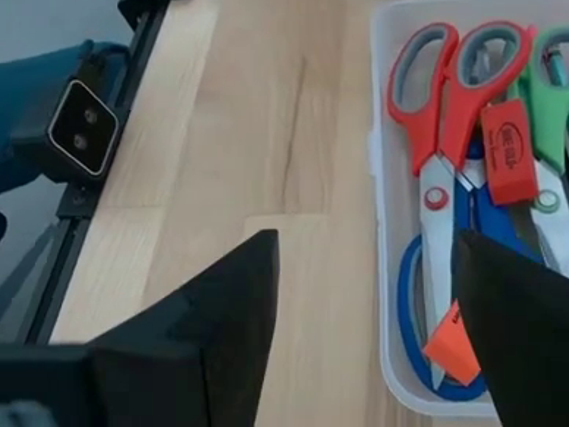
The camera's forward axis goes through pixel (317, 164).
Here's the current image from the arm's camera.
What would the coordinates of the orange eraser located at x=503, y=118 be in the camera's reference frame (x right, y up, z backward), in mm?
88, 23, -226
